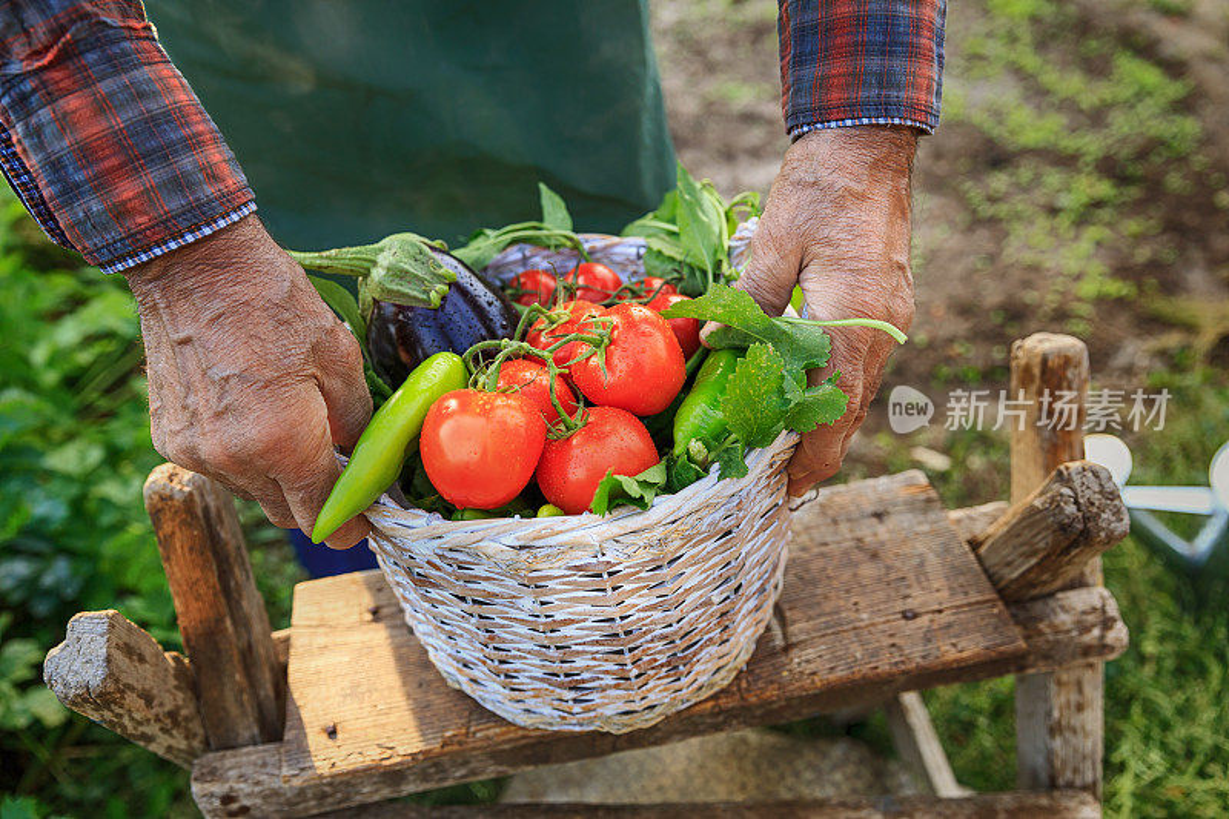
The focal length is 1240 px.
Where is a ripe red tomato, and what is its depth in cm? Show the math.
Location: (593, 457)
Endpoints: (543, 490), (642, 424)
Apparent size = √((642 - 543)² + (490 - 424)²) = 119 px
Real size ≈ 6.9 cm
Depth = focal length × real size / apparent size = 1240 × 6.9 / 119 = 71.9 cm
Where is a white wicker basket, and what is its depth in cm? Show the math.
Location: (596, 600)
Endpoints: (412, 623), (781, 572)
Apparent size = √((781 - 412)² + (623 - 572)²) = 373 px
Real size ≈ 22.0 cm
Depth = focal length × real size / apparent size = 1240 × 22.0 / 373 = 73.1 cm
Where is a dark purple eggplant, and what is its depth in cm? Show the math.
Location: (438, 323)
Endpoints: (371, 352), (503, 294)
Apparent size = √((503 - 371)² + (352 - 294)²) = 144 px
Real size ≈ 9.4 cm
Depth = focal length × real size / apparent size = 1240 × 9.4 / 144 = 80.9 cm
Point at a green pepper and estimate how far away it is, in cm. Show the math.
Location: (389, 441)
Endpoints: (314, 541), (452, 354)
Apparent size = √((452 - 314)² + (541 - 354)²) = 232 px
Real size ≈ 13.4 cm
Depth = focal length × real size / apparent size = 1240 × 13.4 / 232 = 71.6 cm
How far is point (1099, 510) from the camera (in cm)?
82.9
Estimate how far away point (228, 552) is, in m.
0.89
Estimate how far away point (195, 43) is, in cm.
93.8
